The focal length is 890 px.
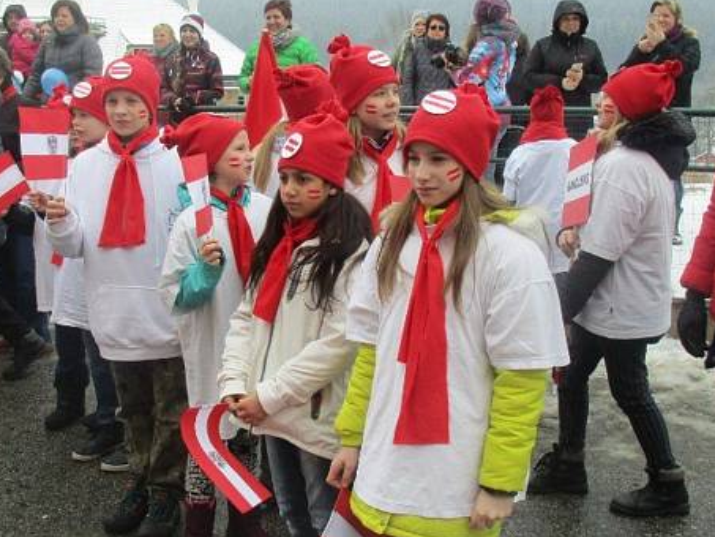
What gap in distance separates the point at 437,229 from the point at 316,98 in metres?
1.85

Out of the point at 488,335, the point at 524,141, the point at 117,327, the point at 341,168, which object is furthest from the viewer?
the point at 524,141

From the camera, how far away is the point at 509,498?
233cm

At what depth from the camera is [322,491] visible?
3.04 m

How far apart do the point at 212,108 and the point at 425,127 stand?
23.7 ft

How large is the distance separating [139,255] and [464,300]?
1804 millimetres

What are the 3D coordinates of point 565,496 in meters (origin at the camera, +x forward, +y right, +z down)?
(4.12, 0.95, 1.04)

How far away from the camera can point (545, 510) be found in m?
3.99

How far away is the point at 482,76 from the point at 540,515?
476 centimetres

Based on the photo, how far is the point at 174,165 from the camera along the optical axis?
3845 millimetres

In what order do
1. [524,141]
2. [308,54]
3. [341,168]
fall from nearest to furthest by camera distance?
[341,168], [524,141], [308,54]

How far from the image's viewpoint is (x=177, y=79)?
9.81 m

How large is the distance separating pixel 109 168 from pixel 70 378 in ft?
5.41

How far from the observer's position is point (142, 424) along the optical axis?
386 centimetres

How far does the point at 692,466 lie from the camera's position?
14.5 feet

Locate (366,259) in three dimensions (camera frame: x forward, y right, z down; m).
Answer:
(2.63, 0.03, -0.03)

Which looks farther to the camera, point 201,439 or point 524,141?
point 524,141

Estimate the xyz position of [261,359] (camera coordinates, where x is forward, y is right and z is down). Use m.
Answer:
(2.99, -0.33, 0.31)

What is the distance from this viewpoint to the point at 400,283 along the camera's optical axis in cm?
248

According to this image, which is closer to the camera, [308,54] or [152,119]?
[152,119]

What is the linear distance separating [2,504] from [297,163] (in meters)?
2.39

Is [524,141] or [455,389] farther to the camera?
[524,141]

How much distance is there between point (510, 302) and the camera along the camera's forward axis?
90.0 inches
